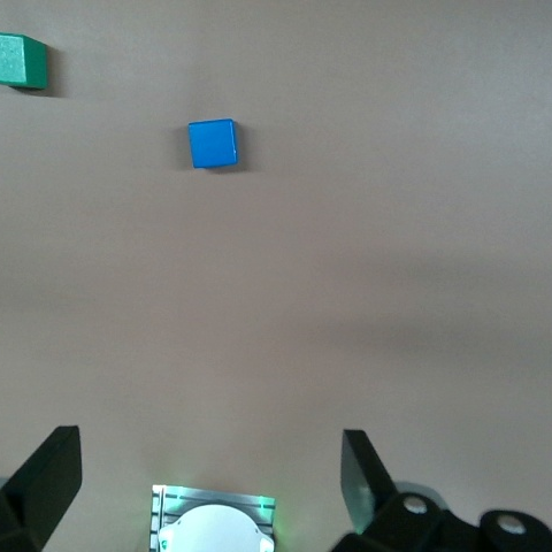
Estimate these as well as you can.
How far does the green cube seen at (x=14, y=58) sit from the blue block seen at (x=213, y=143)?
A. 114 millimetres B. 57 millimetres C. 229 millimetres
C.

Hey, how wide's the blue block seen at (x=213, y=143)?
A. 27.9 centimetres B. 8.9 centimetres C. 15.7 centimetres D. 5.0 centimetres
D.

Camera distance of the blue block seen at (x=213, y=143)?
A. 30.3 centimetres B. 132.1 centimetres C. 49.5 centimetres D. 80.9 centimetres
C.

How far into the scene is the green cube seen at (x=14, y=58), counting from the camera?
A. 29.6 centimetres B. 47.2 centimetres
B.

